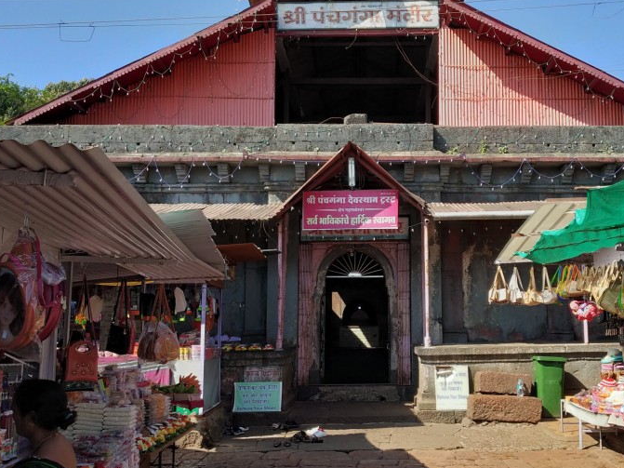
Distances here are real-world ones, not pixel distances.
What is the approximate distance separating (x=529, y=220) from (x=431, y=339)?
3922mm

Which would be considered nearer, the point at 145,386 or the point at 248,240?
the point at 145,386

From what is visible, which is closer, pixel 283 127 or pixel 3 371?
pixel 3 371

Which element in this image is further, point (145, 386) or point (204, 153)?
point (204, 153)

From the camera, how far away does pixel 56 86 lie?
37.5 m

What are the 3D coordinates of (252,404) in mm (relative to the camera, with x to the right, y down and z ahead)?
(-1032, 2987, 11645)

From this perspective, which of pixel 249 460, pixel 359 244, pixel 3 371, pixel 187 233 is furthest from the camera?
pixel 359 244

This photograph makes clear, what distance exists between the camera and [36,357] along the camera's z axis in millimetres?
6539

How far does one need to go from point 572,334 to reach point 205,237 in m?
9.29

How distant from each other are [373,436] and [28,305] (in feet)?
23.6

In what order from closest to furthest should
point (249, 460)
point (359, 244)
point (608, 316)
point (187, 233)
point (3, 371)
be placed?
point (3, 371) < point (187, 233) < point (249, 460) < point (608, 316) < point (359, 244)

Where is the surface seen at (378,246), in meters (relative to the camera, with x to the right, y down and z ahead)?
(1.42, 0.26, 13.93)

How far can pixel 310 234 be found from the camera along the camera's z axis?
44.3 ft

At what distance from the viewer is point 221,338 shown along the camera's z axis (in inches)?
481

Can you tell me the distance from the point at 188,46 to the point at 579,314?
1042 cm

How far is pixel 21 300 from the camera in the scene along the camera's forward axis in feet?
14.3

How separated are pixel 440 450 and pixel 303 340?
4785mm

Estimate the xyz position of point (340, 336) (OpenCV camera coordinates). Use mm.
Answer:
(968, 3373, 21642)

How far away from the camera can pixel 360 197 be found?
12639 mm

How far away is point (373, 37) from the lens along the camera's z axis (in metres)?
16.3

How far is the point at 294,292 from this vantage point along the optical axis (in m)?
13.6

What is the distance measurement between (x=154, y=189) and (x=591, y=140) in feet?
31.1

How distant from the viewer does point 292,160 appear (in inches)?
532
